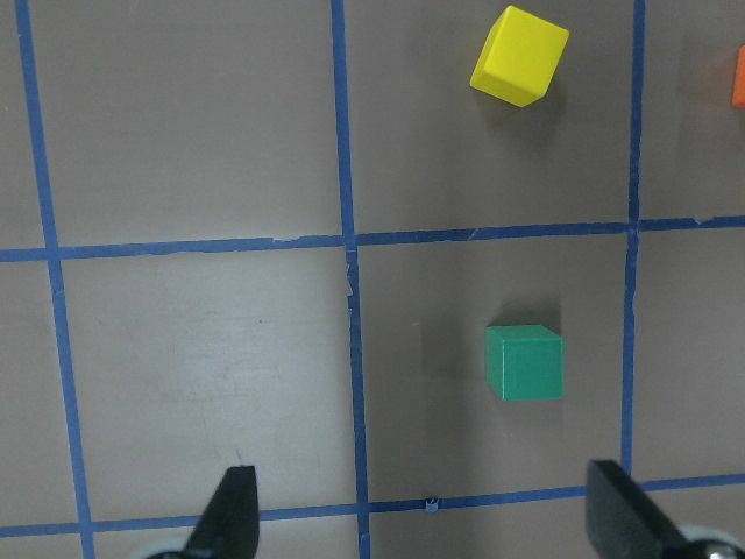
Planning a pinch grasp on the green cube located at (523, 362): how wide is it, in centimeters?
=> Roughly 6.3 centimeters.
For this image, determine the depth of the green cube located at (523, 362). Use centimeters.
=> The green cube located at (523, 362) sits about 41.6 centimeters away.
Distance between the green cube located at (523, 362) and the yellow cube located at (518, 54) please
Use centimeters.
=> About 22.7 centimeters.
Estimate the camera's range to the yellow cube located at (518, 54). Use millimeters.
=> Its depth is about 385 millimeters.
